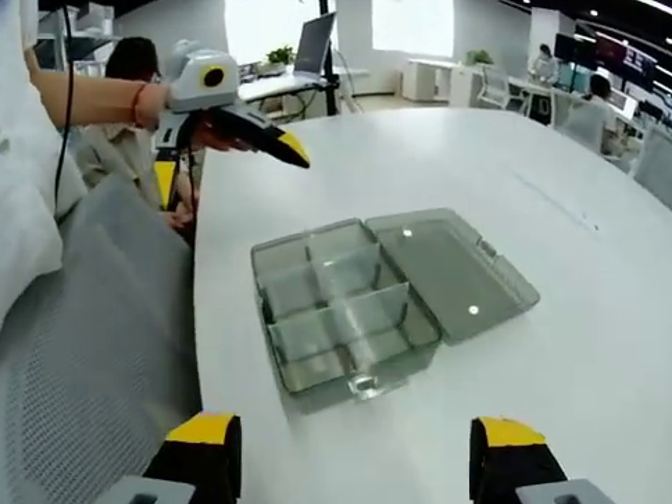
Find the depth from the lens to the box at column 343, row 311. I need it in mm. Approximately 215 mm.
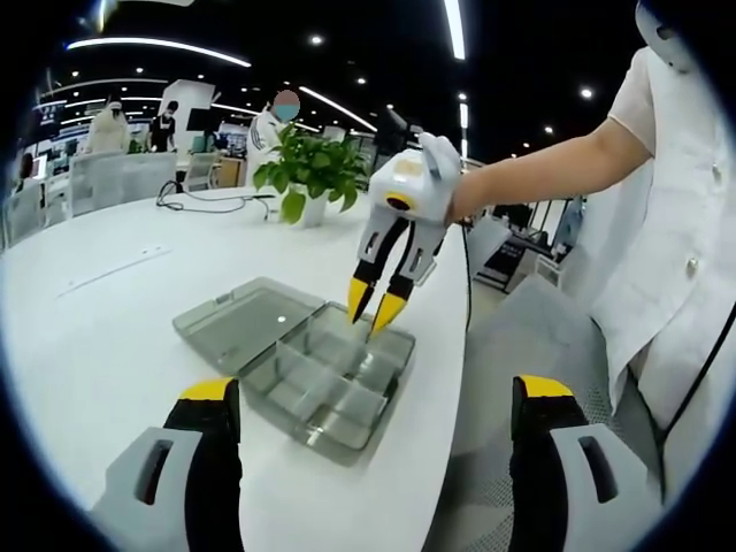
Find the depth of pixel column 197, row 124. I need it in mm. Approximately 2215 mm.
